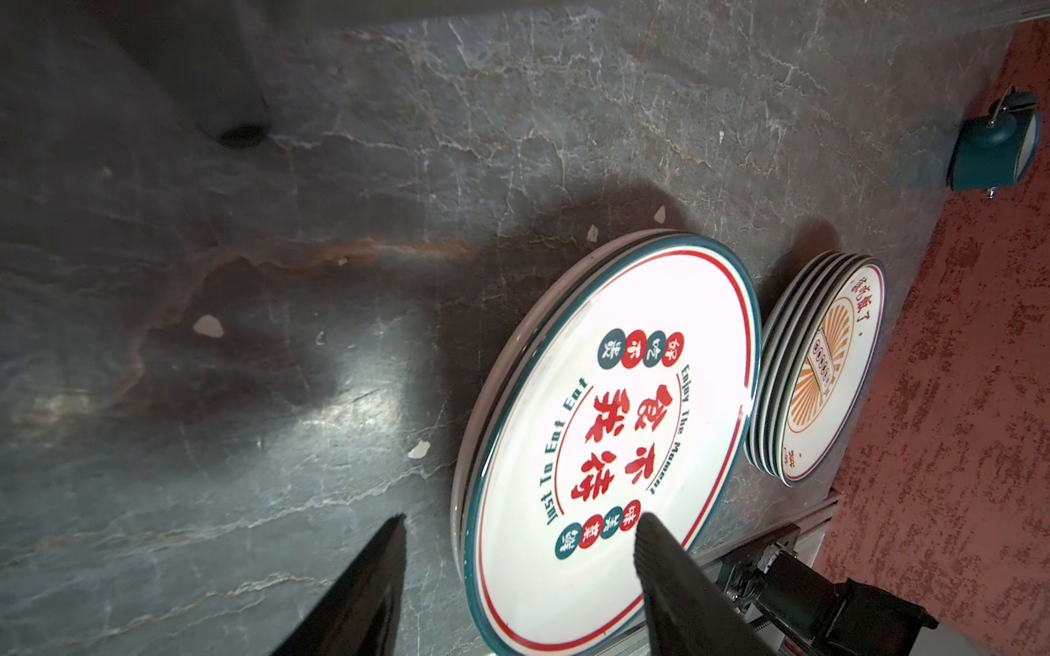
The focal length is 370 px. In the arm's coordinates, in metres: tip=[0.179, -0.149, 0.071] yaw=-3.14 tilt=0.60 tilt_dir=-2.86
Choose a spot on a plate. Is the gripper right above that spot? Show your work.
Plate: pixel (829, 367)
Going straight down, the gripper lands at: (461, 466)
Offset right in the picture ≈ 0.353 m
Offset up in the picture ≈ -0.055 m (measured parallel to the ground, though from here the point appears above the landing spot)
Picture right, in the arm's axes = (cos(yaw), sin(yaw)) = (cos(-3.14), sin(-3.14)) = (-1.000, -0.002)
Picture up, in the arm's axes = (-sin(yaw), cos(yaw)) = (0.002, -1.000)
Move = offset right · picture right + offset up · picture up = 0.353 · (-1.000, -0.002) + (-0.055) · (0.002, -1.000) = (-0.353, 0.054) m
New position = tip + move = (0.179, -0.149) + (-0.353, 0.054) = (-0.174, -0.095) m
Length of the move = √((-0.353)² + 0.054²) = 0.357 m
Lined up (within 0.02 m)? 0.357 ≥ 0.02, so no
